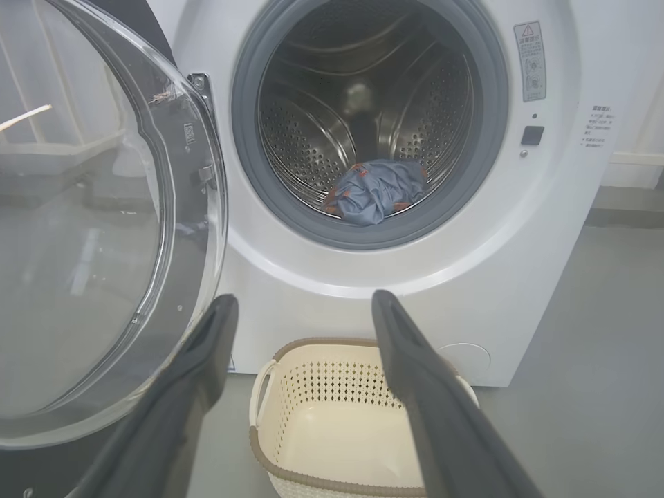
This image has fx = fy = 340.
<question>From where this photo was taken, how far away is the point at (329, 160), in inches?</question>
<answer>29.6in from the camera.</answer>
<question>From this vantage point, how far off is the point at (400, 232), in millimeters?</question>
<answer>Roughly 485mm from the viewpoint.</answer>
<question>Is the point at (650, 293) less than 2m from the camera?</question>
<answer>Yes</answer>
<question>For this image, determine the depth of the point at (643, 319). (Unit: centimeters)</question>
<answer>81.9cm, roughly.</answer>
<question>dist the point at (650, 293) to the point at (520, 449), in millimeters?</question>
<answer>About 692mm, straight-line.</answer>
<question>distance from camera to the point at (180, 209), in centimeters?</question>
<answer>Close to 33.3cm.</answer>
